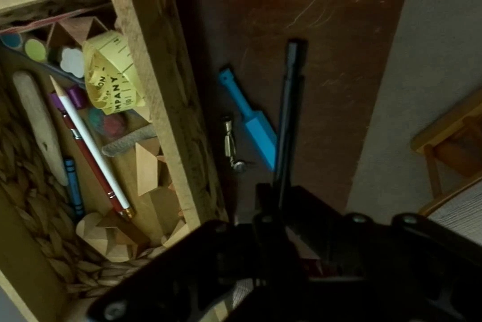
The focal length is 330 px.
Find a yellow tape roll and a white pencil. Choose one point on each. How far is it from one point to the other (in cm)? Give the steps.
Yellow tape roll: at (114, 91), depth ≈ 27.0 cm
White pencil: at (65, 99), depth ≈ 30.1 cm
Offset across the image ≈ 5.6 cm
Depth offset = 30.1 - 27.0 = 3.1 cm
Straight-line distance = sqrt(offset across the image^2 + depth offset^2) = sqrt(5.6^2 + 3.1^2) = 6.4 cm
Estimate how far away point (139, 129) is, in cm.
33.0
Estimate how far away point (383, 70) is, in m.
0.30
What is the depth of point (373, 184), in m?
1.06
